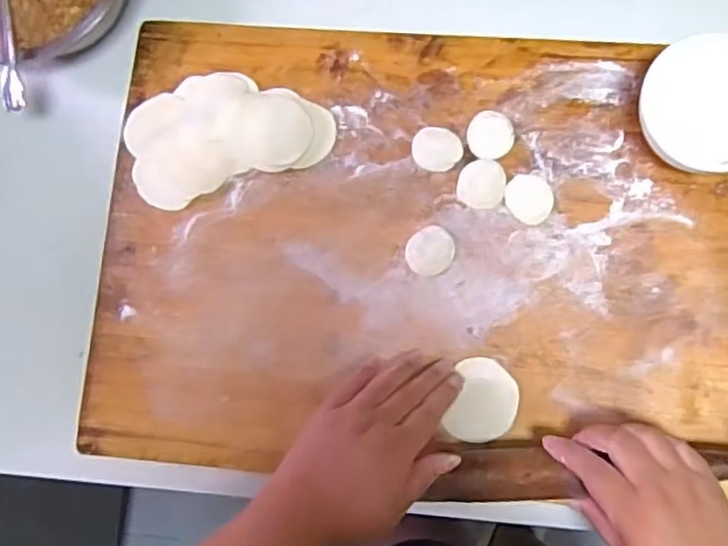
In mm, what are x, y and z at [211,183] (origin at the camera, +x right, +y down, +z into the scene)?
(-120, -71, 526)

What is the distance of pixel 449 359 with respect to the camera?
0.488 m

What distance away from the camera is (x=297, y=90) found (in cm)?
53.1

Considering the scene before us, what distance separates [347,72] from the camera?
0.528 m

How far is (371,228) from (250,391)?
0.514 feet

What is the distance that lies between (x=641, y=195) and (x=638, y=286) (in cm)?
7.0

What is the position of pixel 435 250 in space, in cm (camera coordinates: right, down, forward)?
(5.4, -1.7, 49.0)

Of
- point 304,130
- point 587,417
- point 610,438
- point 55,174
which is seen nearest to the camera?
point 610,438

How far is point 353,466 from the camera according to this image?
403 millimetres

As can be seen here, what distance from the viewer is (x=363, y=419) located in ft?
1.383

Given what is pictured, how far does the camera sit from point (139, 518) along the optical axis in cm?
129.9

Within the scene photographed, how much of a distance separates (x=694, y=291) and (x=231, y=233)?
355 millimetres

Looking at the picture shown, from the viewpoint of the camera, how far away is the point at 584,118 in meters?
0.493

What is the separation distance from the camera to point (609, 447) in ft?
1.345

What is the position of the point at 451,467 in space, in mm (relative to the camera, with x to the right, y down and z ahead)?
(57, 127, 422)

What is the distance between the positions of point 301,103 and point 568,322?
26.7 cm

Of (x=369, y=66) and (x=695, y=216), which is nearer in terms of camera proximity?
(x=695, y=216)

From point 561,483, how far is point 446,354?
12.3 centimetres

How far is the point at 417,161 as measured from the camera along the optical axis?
19.91 inches

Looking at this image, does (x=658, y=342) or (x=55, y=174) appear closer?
(x=658, y=342)

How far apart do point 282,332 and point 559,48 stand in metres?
0.312

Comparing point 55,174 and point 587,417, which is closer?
point 587,417

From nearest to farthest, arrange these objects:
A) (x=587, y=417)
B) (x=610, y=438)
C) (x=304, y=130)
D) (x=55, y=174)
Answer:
1. (x=610, y=438)
2. (x=587, y=417)
3. (x=304, y=130)
4. (x=55, y=174)
